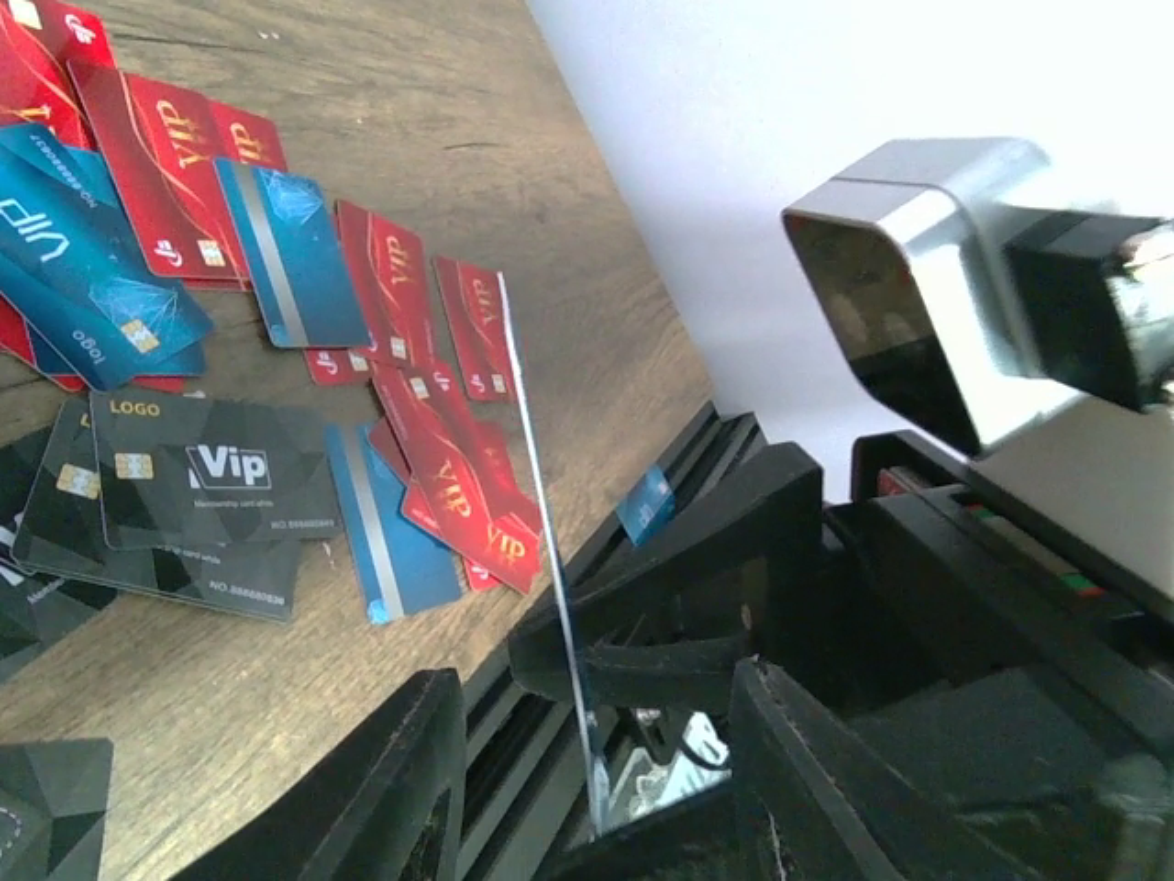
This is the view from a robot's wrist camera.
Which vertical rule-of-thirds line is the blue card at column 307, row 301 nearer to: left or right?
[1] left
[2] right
[1]
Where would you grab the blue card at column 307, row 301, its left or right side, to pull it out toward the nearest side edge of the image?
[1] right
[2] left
[2]
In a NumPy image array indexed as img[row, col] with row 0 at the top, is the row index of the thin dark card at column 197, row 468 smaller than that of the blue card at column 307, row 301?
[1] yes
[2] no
[2]
